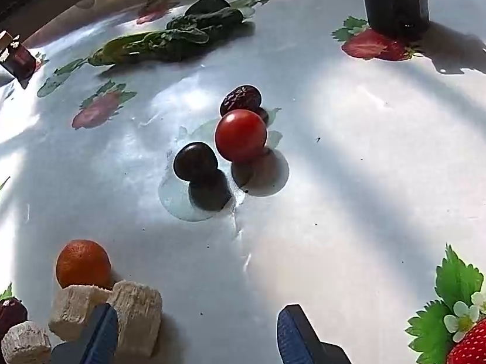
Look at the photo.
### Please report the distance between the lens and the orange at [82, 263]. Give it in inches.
Looks like 7.0 in.

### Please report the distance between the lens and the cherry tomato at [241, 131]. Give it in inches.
Looks like 7.6 in.

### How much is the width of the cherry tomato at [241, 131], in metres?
Around 0.029 m, I'd say.

